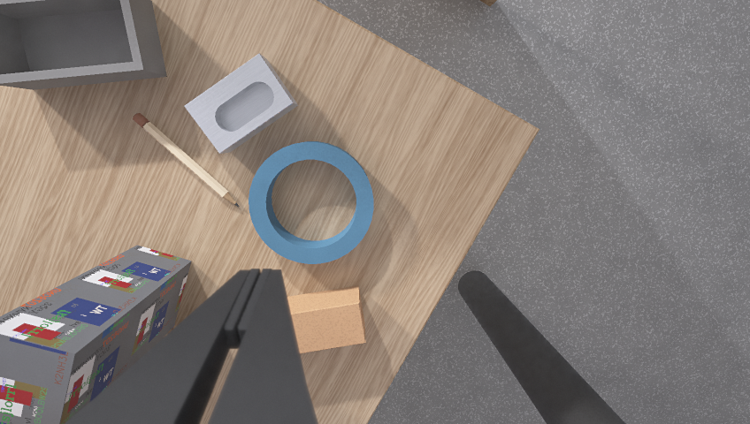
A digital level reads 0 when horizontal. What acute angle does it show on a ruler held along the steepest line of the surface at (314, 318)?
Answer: 0 degrees
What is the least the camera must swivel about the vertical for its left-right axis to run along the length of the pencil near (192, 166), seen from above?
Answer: 45 degrees
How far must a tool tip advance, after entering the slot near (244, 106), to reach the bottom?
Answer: 12 millimeters
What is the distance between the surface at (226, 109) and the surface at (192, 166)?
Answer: 59 millimeters
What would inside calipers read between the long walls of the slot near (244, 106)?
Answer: 22 millimeters
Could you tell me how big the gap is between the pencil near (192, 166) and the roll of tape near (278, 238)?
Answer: 14 millimeters
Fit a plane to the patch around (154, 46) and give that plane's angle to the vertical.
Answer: 0 degrees
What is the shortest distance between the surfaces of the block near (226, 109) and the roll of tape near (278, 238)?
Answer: 23 millimeters
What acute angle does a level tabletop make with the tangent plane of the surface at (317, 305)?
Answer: 89 degrees
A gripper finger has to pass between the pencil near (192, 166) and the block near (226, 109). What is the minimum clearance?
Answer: 26 millimeters
